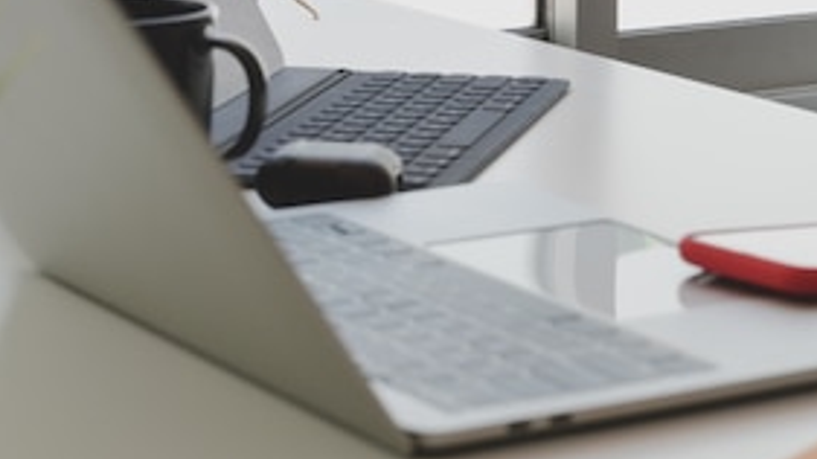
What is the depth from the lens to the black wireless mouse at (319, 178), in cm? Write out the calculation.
Edges: (253, 178), (403, 163)
Actual size parallel to the image plane ≈ 7.6 cm
Size in the image = sqrt((403 - 253)^2 + (178 - 163)^2) = 151 px
Focal length ≈ 2290 px
Depth = focal length * actual size / size in the image = 2290 * 7.6 / 151 = 115.3 cm
